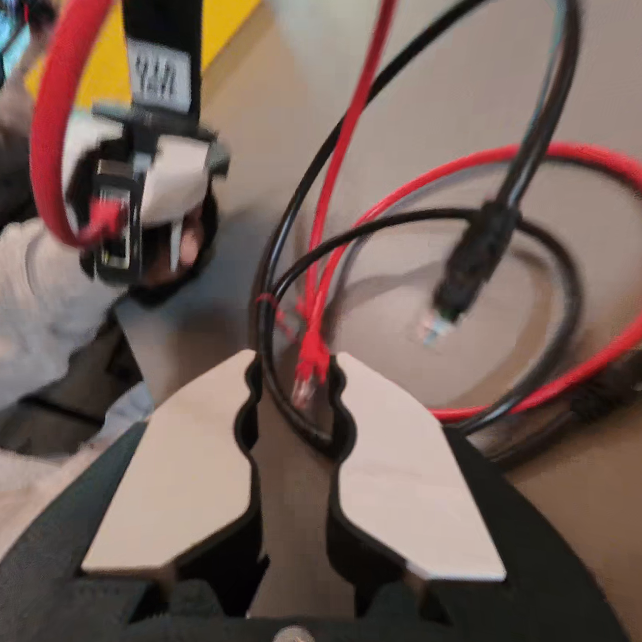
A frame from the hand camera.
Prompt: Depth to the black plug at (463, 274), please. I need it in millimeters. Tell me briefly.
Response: Roughly 141 mm.

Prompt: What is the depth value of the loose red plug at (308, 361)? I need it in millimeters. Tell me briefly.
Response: Looks like 199 mm.

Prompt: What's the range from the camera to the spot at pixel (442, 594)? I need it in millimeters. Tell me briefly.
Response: Around 57 mm.

